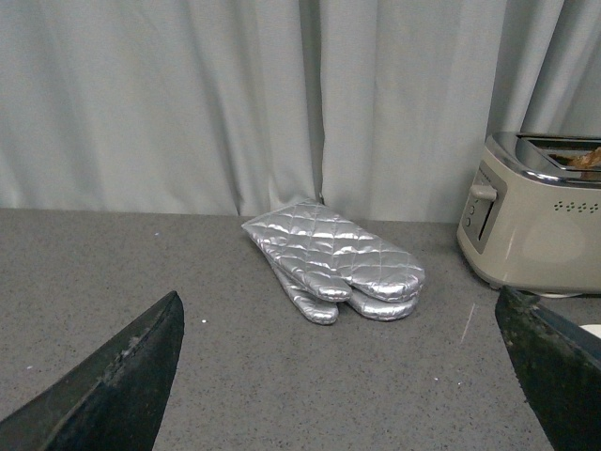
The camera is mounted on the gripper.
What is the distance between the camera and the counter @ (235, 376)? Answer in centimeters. 40.4 centimeters
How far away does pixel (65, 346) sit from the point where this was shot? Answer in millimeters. 432 millimeters
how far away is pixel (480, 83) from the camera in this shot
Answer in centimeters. 54.0 centimeters
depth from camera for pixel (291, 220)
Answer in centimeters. 61.0 centimeters
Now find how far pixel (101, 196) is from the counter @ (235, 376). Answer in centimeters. 46.5 centimeters
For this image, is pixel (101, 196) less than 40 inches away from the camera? Yes
